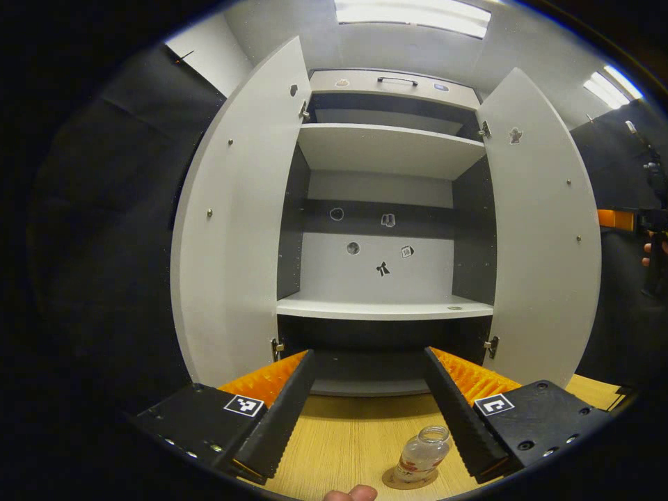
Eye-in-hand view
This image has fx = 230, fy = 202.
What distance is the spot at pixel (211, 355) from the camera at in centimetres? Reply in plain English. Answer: Maybe 18.1 cm.
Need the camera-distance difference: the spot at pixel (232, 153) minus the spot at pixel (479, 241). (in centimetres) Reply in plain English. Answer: Estimated -24.5 cm.
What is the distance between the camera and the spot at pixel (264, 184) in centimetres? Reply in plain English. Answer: 31.7 cm.
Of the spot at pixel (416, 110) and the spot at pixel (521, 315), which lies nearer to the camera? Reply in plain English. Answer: The spot at pixel (521, 315).
